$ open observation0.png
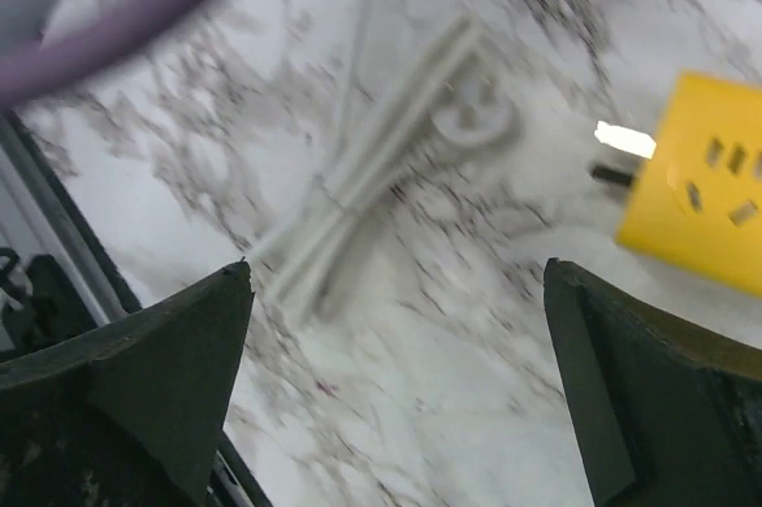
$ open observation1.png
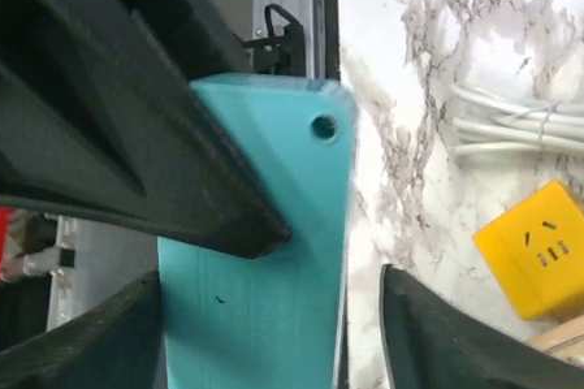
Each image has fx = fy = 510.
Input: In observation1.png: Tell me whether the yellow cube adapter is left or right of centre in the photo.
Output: Right.
